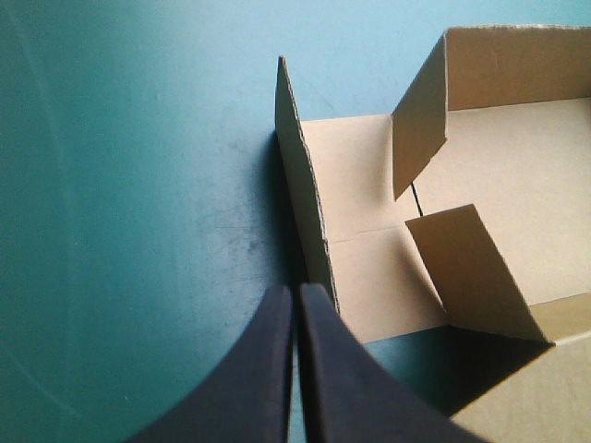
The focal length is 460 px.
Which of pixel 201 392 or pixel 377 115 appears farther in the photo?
pixel 377 115

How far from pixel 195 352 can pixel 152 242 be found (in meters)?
0.080

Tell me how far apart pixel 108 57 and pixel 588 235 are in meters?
0.417

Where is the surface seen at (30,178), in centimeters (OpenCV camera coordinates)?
(-17.7, -1.4, 31.4)

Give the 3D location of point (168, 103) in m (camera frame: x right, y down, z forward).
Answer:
(-0.094, -0.073, 0.351)

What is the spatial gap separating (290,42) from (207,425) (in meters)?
0.366

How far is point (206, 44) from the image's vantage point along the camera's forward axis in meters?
0.372

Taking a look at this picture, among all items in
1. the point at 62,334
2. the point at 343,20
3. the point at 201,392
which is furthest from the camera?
the point at 343,20

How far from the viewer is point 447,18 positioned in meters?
0.433

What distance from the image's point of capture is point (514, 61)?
336mm

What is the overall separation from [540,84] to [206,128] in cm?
27.6

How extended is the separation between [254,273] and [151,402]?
104mm

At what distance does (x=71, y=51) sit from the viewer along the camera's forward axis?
1.135 feet

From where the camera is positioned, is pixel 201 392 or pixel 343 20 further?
pixel 343 20

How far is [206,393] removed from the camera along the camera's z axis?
0.071 meters

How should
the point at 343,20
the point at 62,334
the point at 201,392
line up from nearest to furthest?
the point at 201,392
the point at 62,334
the point at 343,20

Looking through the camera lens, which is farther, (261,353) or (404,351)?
(404,351)

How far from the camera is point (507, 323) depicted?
0.904ft

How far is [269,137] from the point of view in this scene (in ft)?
1.185

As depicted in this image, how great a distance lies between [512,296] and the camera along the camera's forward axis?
263 millimetres

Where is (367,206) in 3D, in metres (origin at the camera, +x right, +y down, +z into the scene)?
(0.061, 0.006, 0.361)

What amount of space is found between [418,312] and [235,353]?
28.6 cm

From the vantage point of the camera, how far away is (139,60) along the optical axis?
1.167 feet
